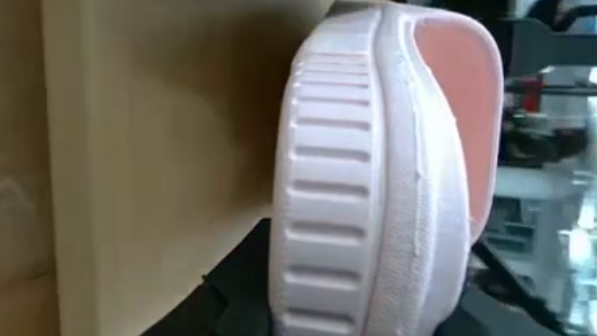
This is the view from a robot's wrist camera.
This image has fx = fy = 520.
3D distance between the spot at x=349, y=159 and the spot at x=374, y=113	0.8 cm.
camera depth of the spot at x=219, y=314	6.5 cm.
the spot at x=219, y=314 to the spot at x=356, y=139 dist	2.9 cm.
distance from camera to the spot at x=353, y=312	6.8 cm.
depth of the spot at x=349, y=159	7.1 cm.
estimated depth of the spot at x=356, y=139	7.1 cm.
depth at the spot at x=325, y=303	6.8 cm.
